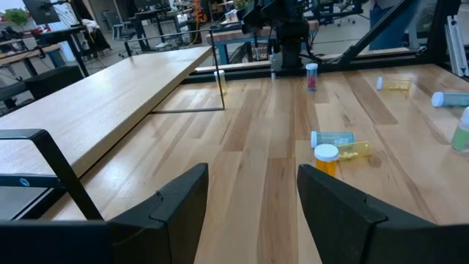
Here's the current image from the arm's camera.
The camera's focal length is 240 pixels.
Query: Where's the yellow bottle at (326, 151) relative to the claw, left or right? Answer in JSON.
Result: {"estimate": "right"}
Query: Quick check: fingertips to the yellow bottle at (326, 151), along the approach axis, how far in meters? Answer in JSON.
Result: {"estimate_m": 0.153}
